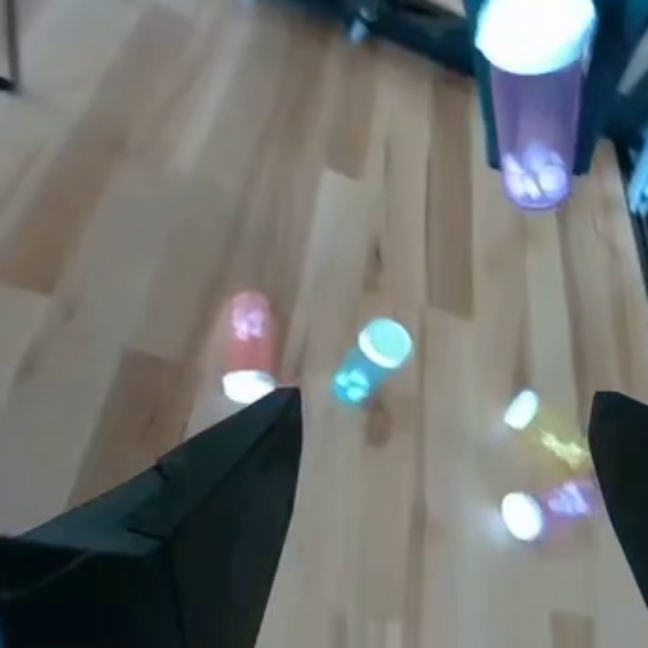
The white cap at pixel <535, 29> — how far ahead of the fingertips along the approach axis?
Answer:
The white cap at pixel <535, 29> is 7.0 centimetres ahead.
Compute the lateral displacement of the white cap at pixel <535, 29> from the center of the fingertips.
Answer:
Estimate: 2.3 centimetres right.
